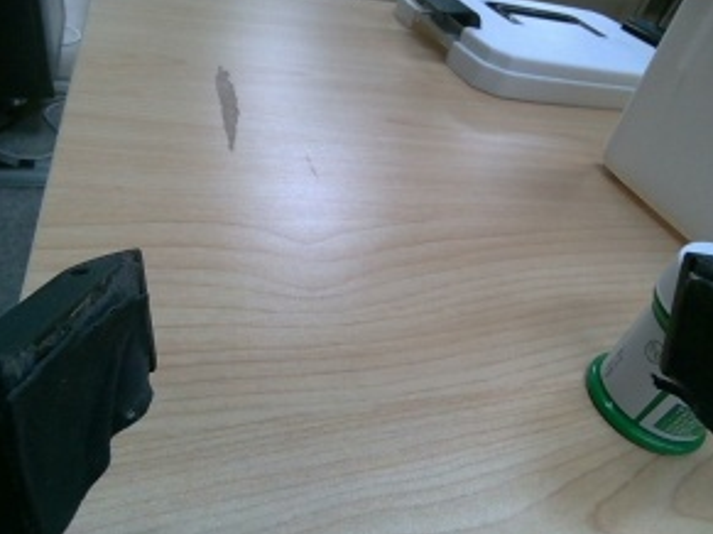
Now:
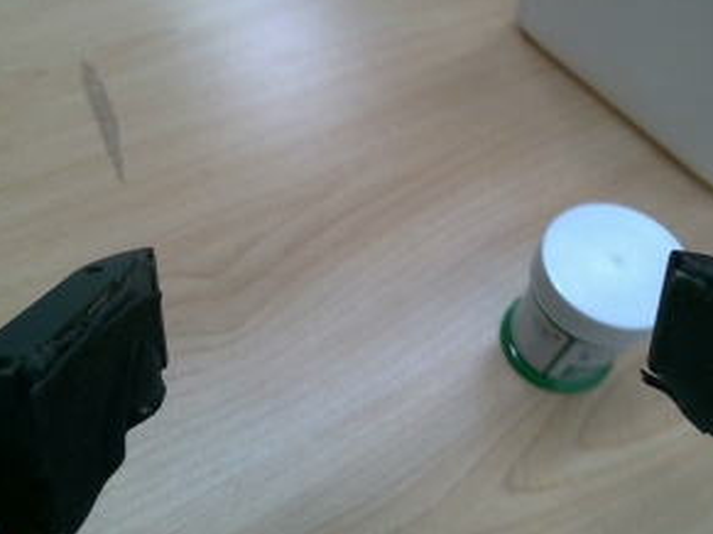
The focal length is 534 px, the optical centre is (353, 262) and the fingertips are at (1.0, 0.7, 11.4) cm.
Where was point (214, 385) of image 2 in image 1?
[284, 329]
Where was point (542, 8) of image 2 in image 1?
[630, 149]
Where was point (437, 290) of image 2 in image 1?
[522, 323]
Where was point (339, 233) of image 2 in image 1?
[431, 251]
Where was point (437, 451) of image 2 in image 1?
[516, 465]
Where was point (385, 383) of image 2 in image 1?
[464, 384]
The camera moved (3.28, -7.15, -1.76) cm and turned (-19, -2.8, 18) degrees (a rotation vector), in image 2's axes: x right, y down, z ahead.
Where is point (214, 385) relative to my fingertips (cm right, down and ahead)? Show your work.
Same point in image 1: (284, 329)
Lens distortion: small
Corrected for the turn = (284, 329) rotated by (19, 2.8, -18) degrees = (306, 167)
Shift in y = 167 - 385 = -218 px
Pixels from centre = 167 - 262 = -95 px
Depth = (focal length · move down - pixels from centre · move ahead) / shift = (534 · (-7.15) - (-95) · (-1.76)) / (-218) = (-3818.1 - 167.2) / (-218) = -3985.3 / (-218) = 18.3 cm
Right of the camera = (x - centre x) · depth / focal length = (214 - 353) · 18.3 / 534 = -4.8 cm
Down from the camera = (y - centre y) · depth / focal length = (385 - 262) · 18.3 / 534 = 4.2 cm
Offset = (right, down, depth) - fingertips = (-4.8, 4.2, 18.3) - (1.0, 0.7, 11.4) = (-5.8, 3.5, 6.9) cm
Between the fingers? no
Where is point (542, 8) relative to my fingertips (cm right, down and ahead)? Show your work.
Same point in image 1: (630, 149)
Lens distortion: small
Corrected for the turn = (630, 149) rotated by (19, 2.8, -18) degrees = (626, -171)
Shift in y = -171 - 8 = -179 px
Pixels from centre = -171 - 262 = -433 px
Depth = (focal length · move down - pixels from centre · move ahead) / shift = (534 · (-7.15) - (-433) · (-1.76)) / (-179) = (-3818.1 - 762.08) / (-179) = -4580.18 / (-179) = 25.6 cm
Right of the camera ≈ 9.2 cm
Down from the camera ≈ -12.3 cm
Offset = (right, down, depth) - fingertips = (9.2, -12.3, 25.6) - (1.0, 0.7, 11.4) = (8.2, -13.0, 14.2) cm
Between the fingers? no
